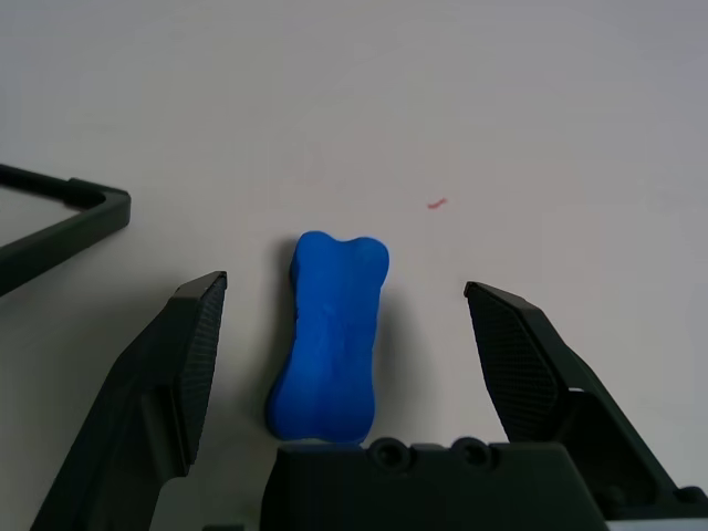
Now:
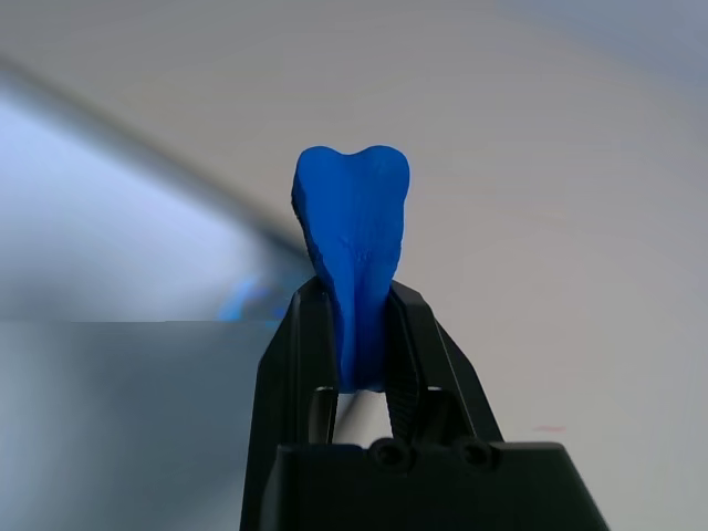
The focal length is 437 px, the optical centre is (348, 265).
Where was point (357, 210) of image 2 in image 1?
moved
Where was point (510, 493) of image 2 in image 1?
on the gripper
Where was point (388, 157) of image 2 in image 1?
moved
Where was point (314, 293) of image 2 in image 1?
on the gripper
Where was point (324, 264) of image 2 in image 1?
moved
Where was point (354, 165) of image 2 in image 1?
moved
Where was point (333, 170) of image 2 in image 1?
moved
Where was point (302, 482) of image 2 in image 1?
on the gripper
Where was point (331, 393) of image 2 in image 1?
on the gripper
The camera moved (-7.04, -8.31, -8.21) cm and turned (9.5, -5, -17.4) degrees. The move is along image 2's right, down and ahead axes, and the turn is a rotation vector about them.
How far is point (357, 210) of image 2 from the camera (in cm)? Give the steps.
Same point in image 1: it moved, so can't triangulate
Depth by eye ≈ 12.1 cm
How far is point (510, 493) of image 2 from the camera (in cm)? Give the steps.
Same point in image 1: it moves with the camera, so can't triangulate
Depth by eye ≈ 5.9 cm
